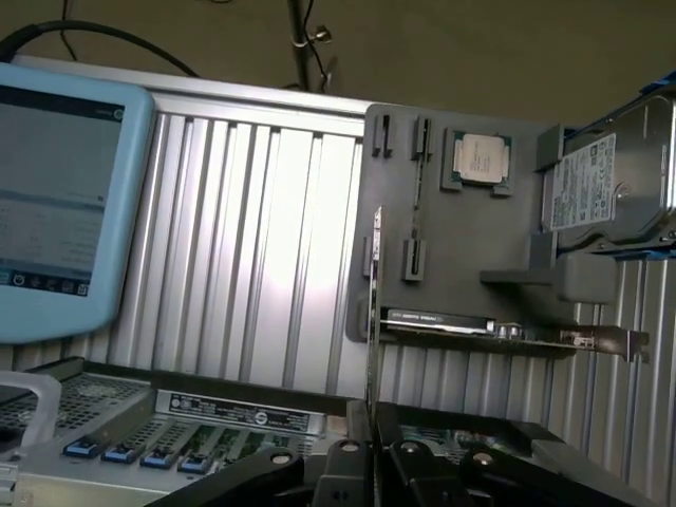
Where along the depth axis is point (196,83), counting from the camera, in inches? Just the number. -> 15
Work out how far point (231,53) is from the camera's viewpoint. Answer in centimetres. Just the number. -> 127
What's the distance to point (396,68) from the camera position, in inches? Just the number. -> 51
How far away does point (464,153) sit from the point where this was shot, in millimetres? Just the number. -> 364
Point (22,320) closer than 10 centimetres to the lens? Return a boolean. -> False
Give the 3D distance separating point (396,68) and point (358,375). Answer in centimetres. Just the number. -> 117
